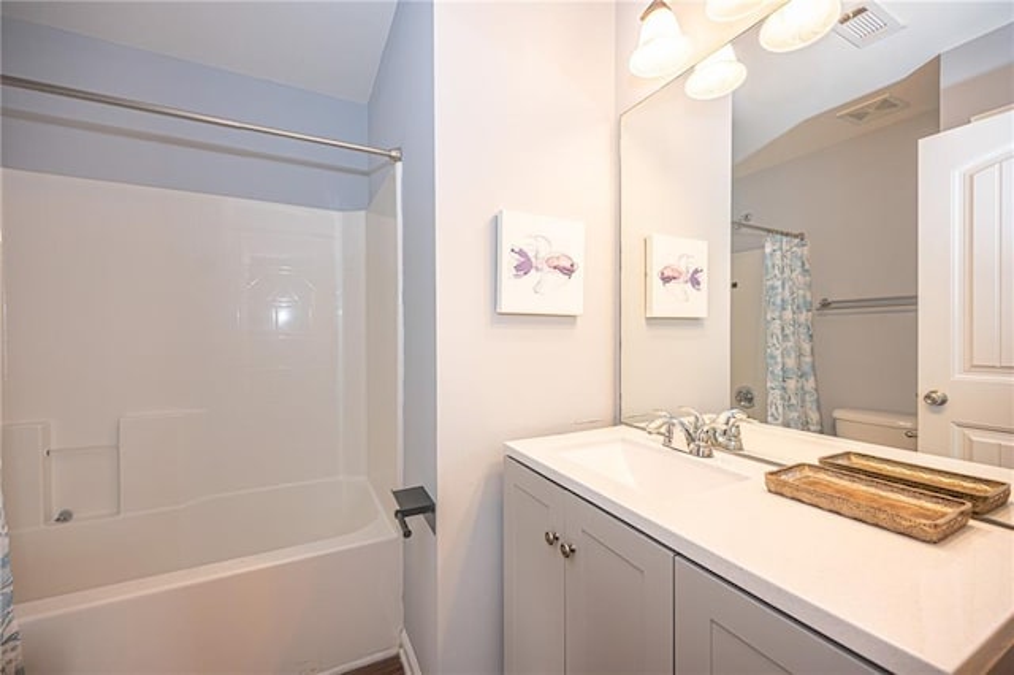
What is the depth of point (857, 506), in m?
0.71
